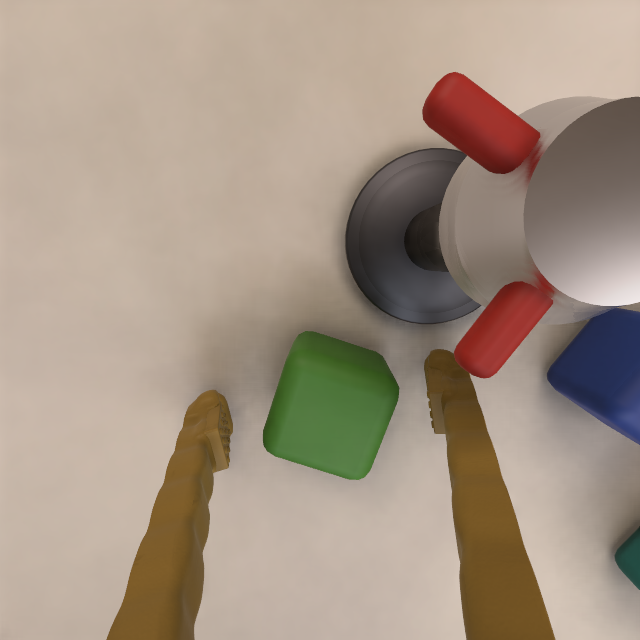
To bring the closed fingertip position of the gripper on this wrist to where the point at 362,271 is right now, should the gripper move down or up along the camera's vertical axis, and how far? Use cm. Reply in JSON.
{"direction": "up", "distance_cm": 5.9}

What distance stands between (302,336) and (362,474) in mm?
63

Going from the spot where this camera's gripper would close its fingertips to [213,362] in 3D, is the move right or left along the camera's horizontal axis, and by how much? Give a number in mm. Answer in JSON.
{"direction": "left", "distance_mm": 59}

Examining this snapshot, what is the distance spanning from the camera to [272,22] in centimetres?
14.9

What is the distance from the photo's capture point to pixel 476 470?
8.4cm

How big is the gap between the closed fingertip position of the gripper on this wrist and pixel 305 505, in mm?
74

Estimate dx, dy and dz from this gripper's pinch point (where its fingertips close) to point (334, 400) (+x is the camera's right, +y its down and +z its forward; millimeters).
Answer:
(2, -6, -40)

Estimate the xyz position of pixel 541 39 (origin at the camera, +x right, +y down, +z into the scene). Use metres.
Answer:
(0.097, -0.122, 0.148)

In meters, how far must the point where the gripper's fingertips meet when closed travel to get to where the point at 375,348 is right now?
0.034

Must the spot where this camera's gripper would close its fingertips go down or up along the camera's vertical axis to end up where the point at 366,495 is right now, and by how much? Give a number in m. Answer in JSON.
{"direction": "down", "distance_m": 0.062}

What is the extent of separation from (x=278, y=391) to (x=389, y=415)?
0.045 meters

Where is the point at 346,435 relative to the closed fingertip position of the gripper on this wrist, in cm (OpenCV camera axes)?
(0.7, 0.9, -3.8)

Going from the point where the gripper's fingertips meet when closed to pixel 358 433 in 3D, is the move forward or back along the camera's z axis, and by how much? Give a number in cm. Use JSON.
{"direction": "back", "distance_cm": 3.8}

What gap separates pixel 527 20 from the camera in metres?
0.146

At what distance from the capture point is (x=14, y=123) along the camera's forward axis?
6.29 inches

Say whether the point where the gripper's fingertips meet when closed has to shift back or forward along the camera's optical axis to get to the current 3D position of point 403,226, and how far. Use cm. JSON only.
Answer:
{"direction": "back", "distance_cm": 1.9}

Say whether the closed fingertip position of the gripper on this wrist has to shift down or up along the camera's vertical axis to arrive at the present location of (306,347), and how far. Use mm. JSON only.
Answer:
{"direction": "up", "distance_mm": 25}

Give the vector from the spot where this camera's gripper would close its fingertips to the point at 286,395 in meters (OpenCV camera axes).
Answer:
(-0.016, -0.007, -0.039)

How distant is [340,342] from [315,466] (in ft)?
0.182

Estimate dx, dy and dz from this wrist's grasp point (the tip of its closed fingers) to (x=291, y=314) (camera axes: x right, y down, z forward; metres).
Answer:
(-0.018, -0.039, 0.003)
